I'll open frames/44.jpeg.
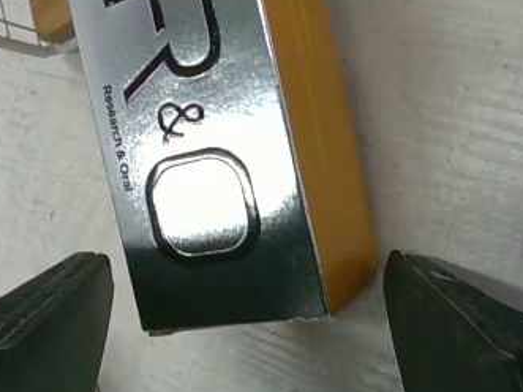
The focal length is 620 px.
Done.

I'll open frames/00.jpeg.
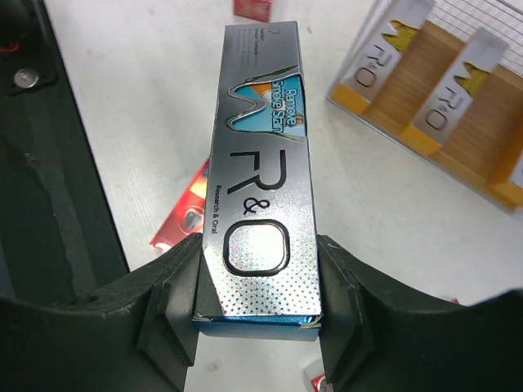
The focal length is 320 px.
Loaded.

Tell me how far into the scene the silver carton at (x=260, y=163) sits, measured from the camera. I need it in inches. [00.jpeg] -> 5.8 inches
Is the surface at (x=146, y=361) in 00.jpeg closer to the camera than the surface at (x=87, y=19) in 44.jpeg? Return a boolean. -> true
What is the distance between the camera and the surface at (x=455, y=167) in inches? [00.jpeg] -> 16.8 inches
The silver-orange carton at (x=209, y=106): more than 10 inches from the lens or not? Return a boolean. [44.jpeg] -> false
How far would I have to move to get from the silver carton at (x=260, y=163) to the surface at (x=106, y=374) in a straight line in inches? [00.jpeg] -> 4.1 inches
